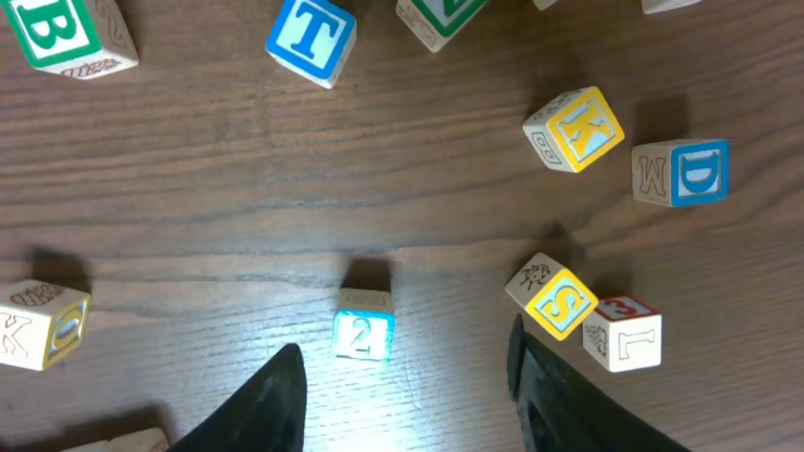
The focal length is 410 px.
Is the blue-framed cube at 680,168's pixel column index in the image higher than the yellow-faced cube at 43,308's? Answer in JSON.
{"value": "yes"}

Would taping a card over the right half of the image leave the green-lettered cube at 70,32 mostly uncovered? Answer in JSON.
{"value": "yes"}

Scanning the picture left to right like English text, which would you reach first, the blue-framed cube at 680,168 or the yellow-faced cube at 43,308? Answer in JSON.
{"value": "the yellow-faced cube"}

